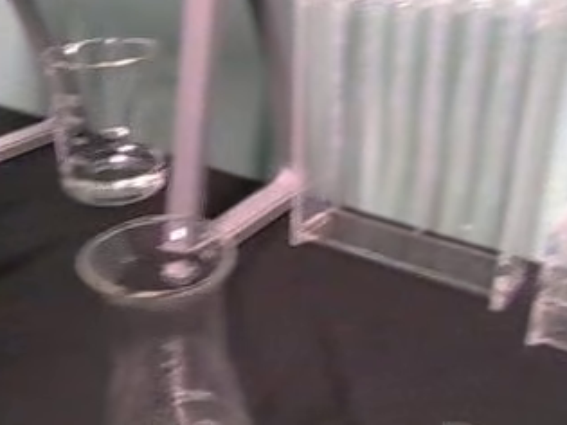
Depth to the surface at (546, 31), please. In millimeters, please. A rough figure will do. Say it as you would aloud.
three hundred ninety-six millimetres
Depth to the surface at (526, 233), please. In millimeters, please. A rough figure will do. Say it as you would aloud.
four hundred ninety-one millimetres
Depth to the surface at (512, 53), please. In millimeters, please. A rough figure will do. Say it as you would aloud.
four hundred forty-one millimetres
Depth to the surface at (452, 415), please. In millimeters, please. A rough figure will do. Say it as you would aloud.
three hundred fifty-seven millimetres
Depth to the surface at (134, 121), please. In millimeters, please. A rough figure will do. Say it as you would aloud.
five hundred fifty-seven millimetres
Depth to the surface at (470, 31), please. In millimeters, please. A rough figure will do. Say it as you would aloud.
four hundred fifty-four millimetres
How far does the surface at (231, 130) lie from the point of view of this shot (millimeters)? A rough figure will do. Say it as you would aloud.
six hundred twenty millimetres
